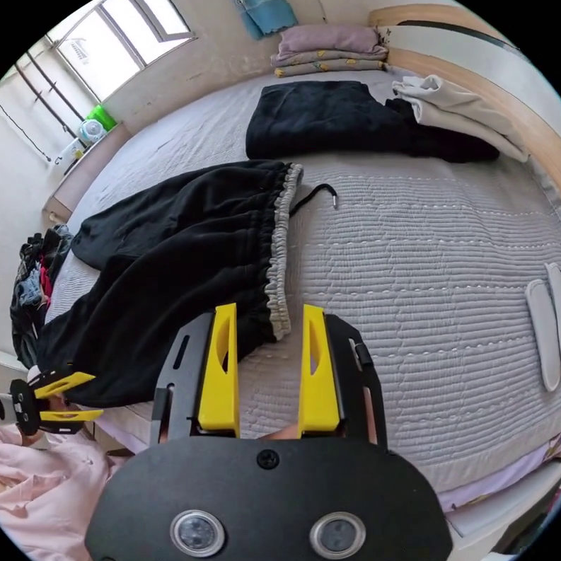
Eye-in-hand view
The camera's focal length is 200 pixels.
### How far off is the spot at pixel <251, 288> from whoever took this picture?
Roughly 23.0 cm.

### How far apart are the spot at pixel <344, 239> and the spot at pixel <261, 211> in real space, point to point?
Straight line: 12.6 cm.

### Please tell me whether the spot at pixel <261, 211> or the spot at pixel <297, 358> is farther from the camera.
Farther: the spot at pixel <261, 211>

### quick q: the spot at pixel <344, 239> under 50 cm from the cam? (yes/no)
yes

